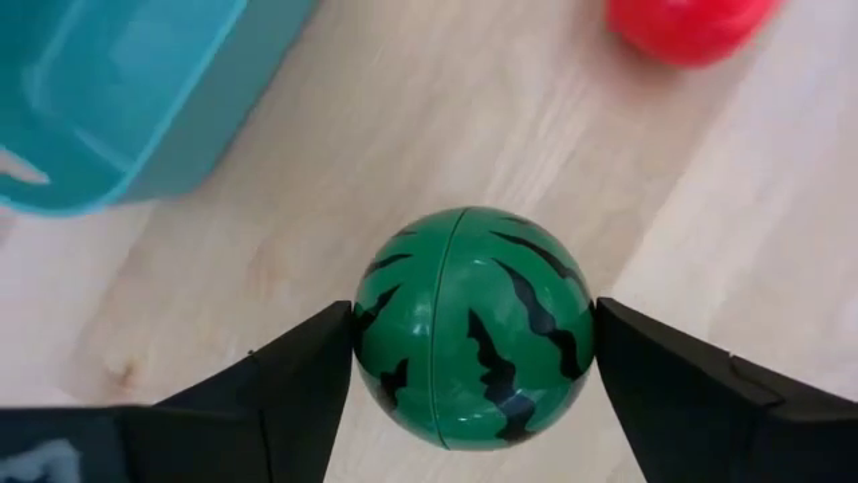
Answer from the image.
Input: To place the teal container @ (136, 75) at the green ball @ (472, 322), which direction across the image would it travel, left or right?
Output: Right
Input: To be placed on the teal container @ (136, 75), does the green ball @ (472, 322) have to go down or up in the frame?
Output: Up
Input: Moving the green ball @ (472, 322) so it sits at the teal container @ (136, 75): farther from the camera, or closer to the camera?
Output: Farther
